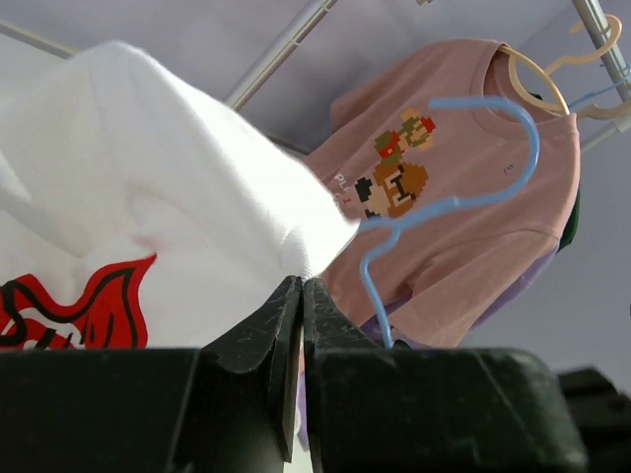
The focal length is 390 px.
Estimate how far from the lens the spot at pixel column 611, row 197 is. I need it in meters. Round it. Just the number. 0.68
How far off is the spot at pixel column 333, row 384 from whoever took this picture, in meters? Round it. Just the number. 0.03
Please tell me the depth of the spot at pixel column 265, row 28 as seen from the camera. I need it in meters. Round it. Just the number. 0.63
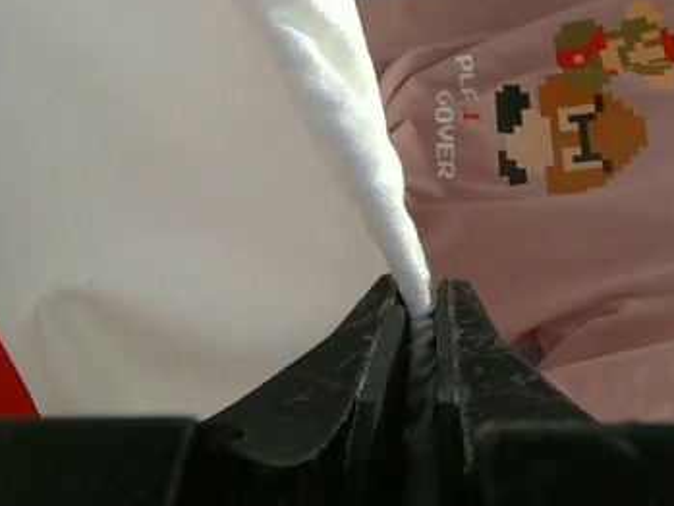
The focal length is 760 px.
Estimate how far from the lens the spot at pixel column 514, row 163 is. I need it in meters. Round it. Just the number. 0.55
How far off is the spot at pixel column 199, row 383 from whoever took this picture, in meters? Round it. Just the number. 0.18
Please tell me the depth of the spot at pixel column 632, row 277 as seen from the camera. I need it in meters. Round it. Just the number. 0.48
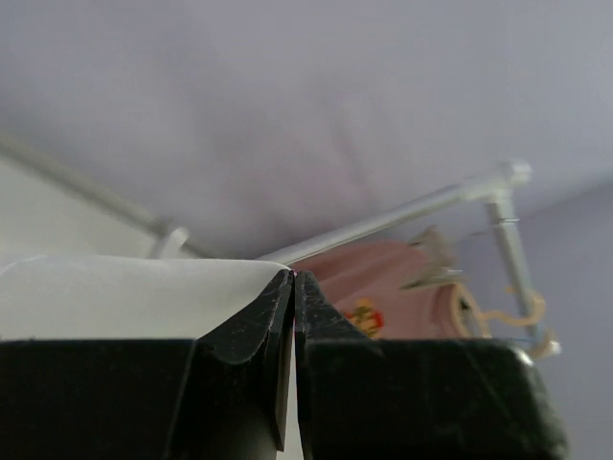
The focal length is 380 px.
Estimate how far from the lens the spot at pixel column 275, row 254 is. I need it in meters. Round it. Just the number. 0.46
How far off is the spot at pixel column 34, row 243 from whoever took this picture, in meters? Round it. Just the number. 0.44
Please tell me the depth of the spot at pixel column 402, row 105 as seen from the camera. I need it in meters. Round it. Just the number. 0.56
